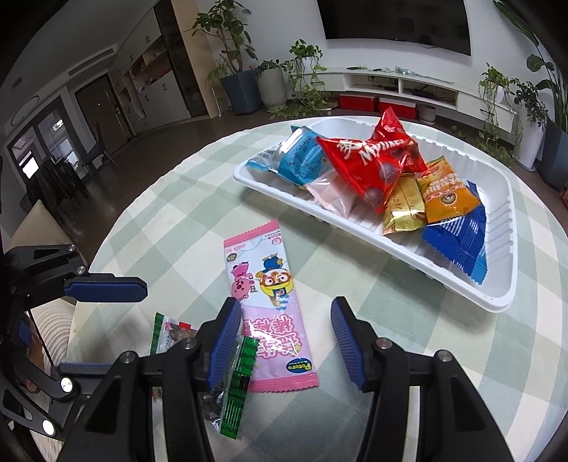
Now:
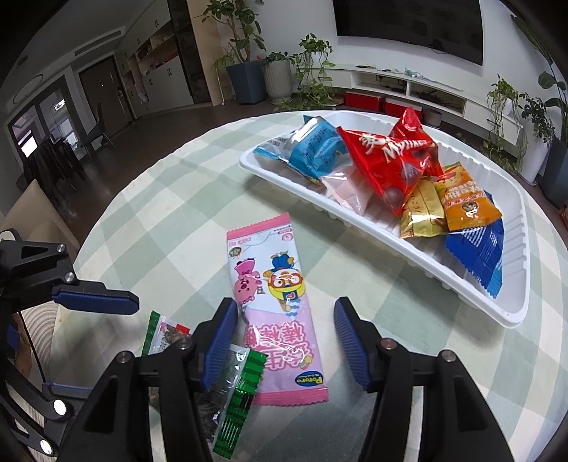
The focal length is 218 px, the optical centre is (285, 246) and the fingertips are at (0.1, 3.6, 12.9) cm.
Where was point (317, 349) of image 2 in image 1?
[305, 338]
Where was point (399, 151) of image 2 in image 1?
[375, 153]
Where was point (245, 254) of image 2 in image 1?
[240, 259]
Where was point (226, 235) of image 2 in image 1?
[223, 243]
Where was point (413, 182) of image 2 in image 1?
[392, 181]
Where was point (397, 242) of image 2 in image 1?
[378, 240]
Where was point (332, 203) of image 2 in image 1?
[317, 207]
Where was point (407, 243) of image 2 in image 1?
[388, 240]
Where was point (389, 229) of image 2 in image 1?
[373, 227]
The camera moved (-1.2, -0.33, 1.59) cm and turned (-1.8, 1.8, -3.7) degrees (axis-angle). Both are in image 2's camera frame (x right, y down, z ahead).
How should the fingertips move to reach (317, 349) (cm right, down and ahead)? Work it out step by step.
Same point in image 1: (305, 338)
Lens distortion: small
Without the rotation = (305, 338) rotated by (1.8, -1.8, 3.7) degrees = (292, 331)
Disparity in x = 292 − 317 = -25 px
Pixels from centre = 292 − 285 = 7 px
Depth = (focal length × move right − pixels from centre × move ahead) / disparity = (218 × (-1.2) − 7 × 1.59) / (-25) = (-261.6 − 11.13) / (-25) = -272.73 / (-25) = 10.9 cm
Right of the camera ≈ 1.7 cm
Down from the camera ≈ 5.6 cm
From the fingertips = (right, down, depth) − fingertips = (1.7, 5.6, 10.9) − (0.1, 3.6, 12.9) = (1.6, 2.0, -2.0) cm
Between the fingers? maybe
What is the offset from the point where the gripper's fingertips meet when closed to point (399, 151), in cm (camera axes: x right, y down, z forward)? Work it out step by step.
Same point in image 1: (375, 153)
Lens distortion: too large to triangulate
Estimated depth ≈ 12.8 cm
Right of the camera ≈ 8.1 cm
Down from the camera ≈ -6.7 cm
From the fingertips = (right, down, depth) − fingertips = (8.1, -6.7, 12.8) − (0.1, 3.6, 12.9) = (8.0, -10.3, -0.1) cm
Between the fingers? no
